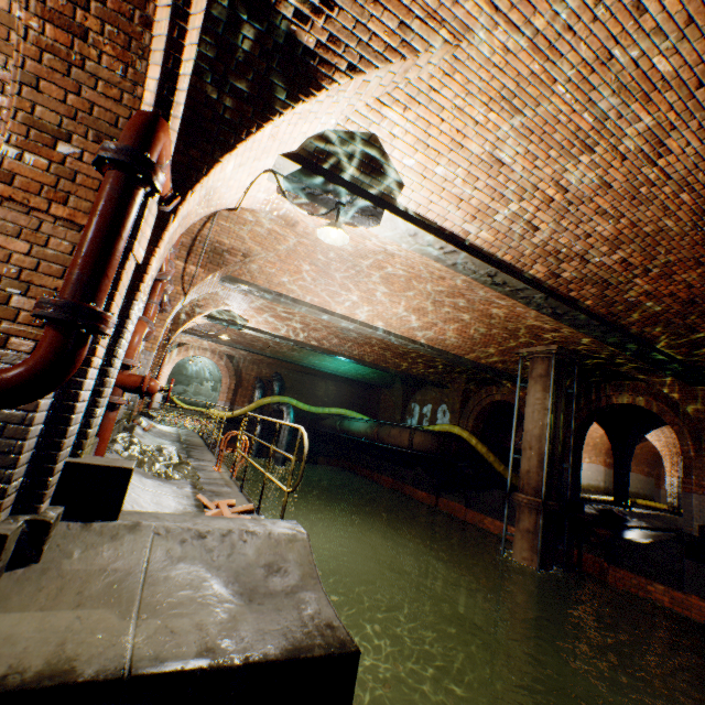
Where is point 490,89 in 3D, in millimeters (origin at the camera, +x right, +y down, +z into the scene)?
(1315, -2499, 3354)

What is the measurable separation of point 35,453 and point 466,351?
10826 mm

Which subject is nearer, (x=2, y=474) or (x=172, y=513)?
(x=2, y=474)

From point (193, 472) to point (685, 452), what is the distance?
13.2m

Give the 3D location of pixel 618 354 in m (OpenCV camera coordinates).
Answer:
(6.87, 0.04, 9.10)

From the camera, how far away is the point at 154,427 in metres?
11.2

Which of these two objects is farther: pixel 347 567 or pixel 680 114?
pixel 347 567

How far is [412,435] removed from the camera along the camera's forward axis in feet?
51.8

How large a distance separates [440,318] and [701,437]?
821 centimetres

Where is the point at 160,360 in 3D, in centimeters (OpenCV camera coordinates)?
(-680, 29, 1246)

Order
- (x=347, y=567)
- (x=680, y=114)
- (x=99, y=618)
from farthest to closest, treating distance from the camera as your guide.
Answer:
(x=347, y=567), (x=680, y=114), (x=99, y=618)

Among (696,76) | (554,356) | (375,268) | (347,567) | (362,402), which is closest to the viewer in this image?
(696,76)

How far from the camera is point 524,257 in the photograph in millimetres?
5531

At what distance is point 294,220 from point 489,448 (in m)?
15.2

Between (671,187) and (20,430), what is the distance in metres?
6.59

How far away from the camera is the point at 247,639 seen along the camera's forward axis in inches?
92.4

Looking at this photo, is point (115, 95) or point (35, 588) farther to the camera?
point (115, 95)

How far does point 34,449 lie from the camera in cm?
258

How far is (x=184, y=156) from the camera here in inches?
133

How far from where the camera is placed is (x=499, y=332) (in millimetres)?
9852

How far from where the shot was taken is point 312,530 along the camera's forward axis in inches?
815

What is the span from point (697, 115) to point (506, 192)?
174 cm

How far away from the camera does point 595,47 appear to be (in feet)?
9.44
